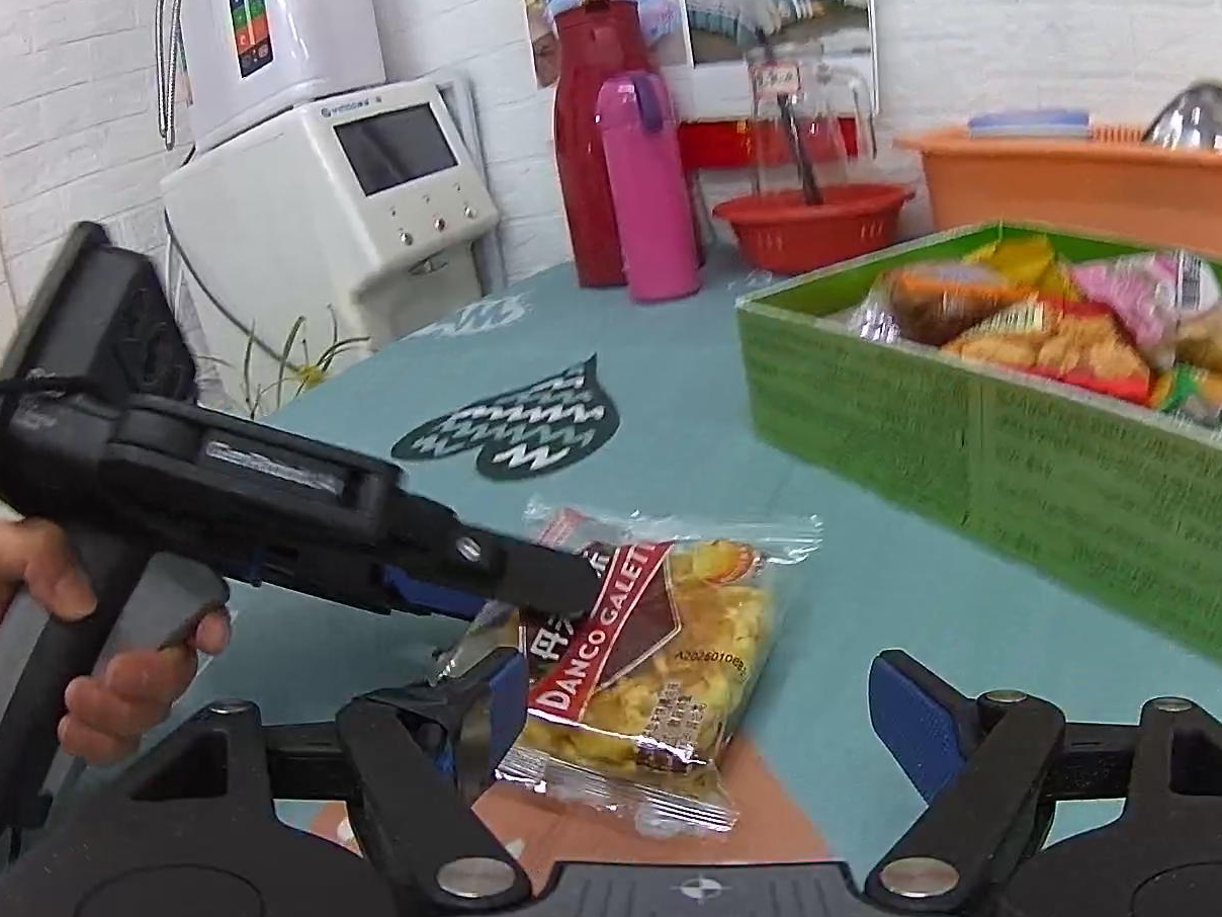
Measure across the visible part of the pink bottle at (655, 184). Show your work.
True span ≈ 6.2 cm
Endpoints: (611, 192), (685, 179)
Span in the image = √((685 − 611)² + (192 − 179)²) = 75 px
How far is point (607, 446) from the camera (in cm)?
38.4
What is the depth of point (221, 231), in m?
0.796
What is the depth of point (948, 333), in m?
0.294
